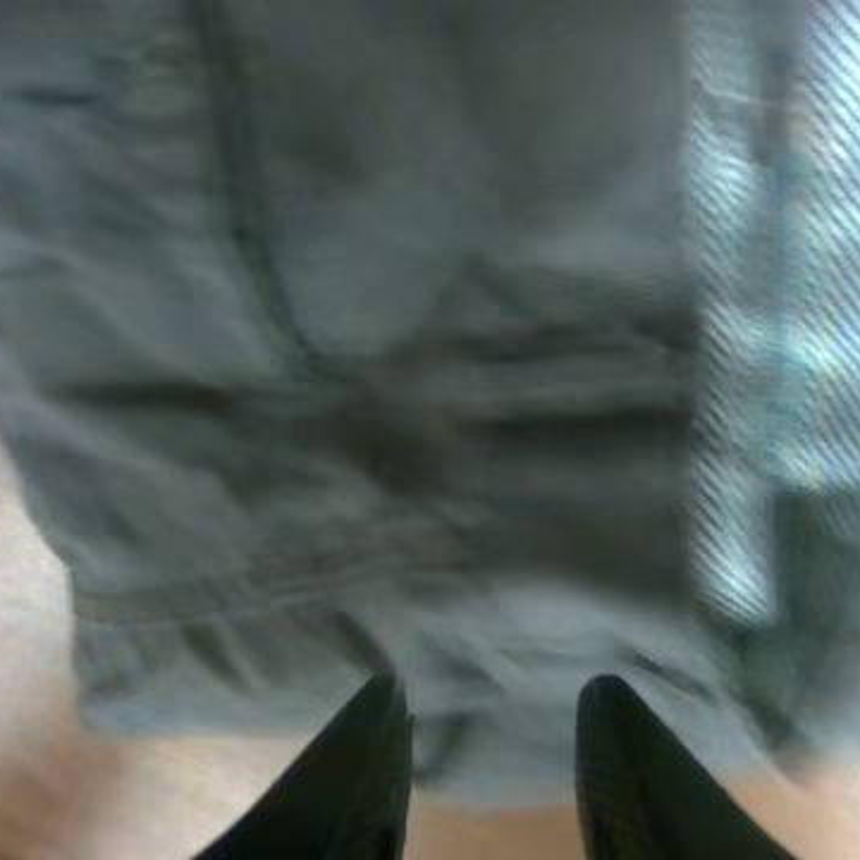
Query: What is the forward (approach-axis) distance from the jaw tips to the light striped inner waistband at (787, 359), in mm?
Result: 90 mm.
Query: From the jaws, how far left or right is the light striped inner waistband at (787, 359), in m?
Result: 0.064 m to the right.
